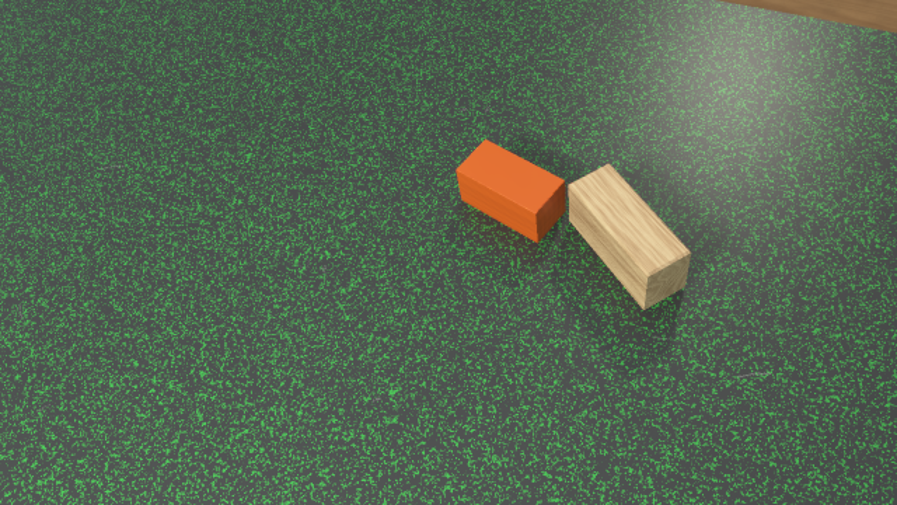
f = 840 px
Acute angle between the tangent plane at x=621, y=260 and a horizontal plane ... 90 deg
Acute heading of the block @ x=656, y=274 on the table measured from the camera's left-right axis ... 61 deg
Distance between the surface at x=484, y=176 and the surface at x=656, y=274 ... 0.097 m
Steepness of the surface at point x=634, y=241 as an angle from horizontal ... 1 deg
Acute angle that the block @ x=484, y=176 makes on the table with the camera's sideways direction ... 39 deg
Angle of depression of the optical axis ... 55 deg
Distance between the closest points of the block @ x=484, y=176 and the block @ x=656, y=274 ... 0.005 m
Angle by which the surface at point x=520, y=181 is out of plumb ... 90 deg
